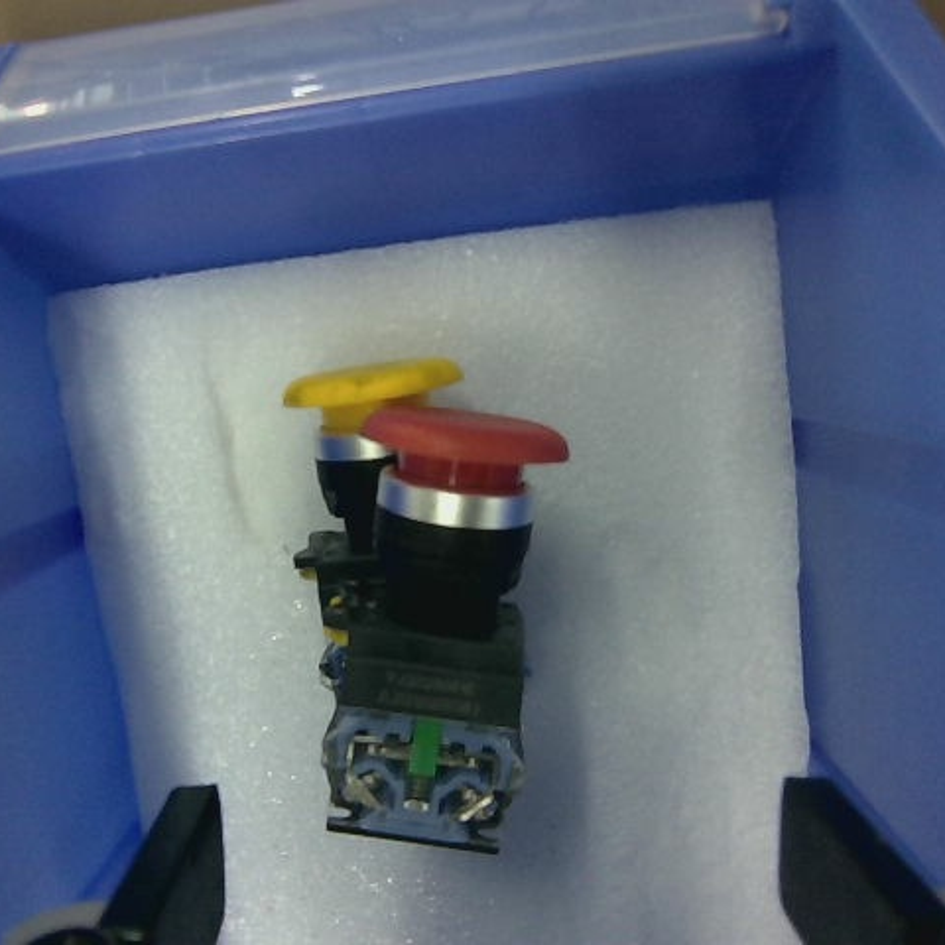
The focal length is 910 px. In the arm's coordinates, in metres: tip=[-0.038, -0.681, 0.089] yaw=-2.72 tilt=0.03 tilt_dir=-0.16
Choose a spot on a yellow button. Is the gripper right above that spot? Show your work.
Yellow button: at (349, 394)
Where the gripper would land: (492, 785)
Error right in the image ≈ -0.026 m
Error up in the image ≈ 0.072 m
Image right, in the arm's axes = (cos(yaw), sin(yaw)) = (cos(-2.72), sin(-2.72)) = (-0.912, -0.409)
Image up, in the arm's axes = (-sin(yaw), cos(yaw)) = (0.409, -0.912)
Move = error right * image right + error up * image up = -0.026 * (-0.912, -0.409) + 0.072 * (0.409, -0.912) = (0.053, -0.055) m
Target = tip + move = (-0.038, -0.681) + (0.053, -0.055) = (0.015, -0.736) m
Distance to move = sqrt(0.053^2 + (-0.055)^2) = 0.076 m
Lined up (within 0.02 m)? 0.076 >= 0.02, so no
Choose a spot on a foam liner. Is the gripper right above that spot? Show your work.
Foam liner: at (625, 333)
Where the gripper would land: (492, 785)
Error right in the image ≈ 0.035 m
Error up in the image ≈ 0.084 m
Image right, in the arm's axes = (cos(yaw), sin(yaw)) = (cos(-2.72), sin(-2.72)) = (-0.912, -0.409)
Image up, in the arm's axes = (-sin(yaw), cos(yaw)) = (0.409, -0.912)
Move = error right * image right + error up * image up = 0.035 * (-0.912, -0.409) + 0.084 * (0.409, -0.912) = (0.002, -0.091) m
Target = tip + move = (-0.038, -0.681) + (0.002, -0.091) = (-0.036, -0.772) m
Distance to move = sqrt(0.002^2 + (-0.091)^2) = 0.091 m
Lined up (within 0.02 m)? 0.091 >= 0.02, so no
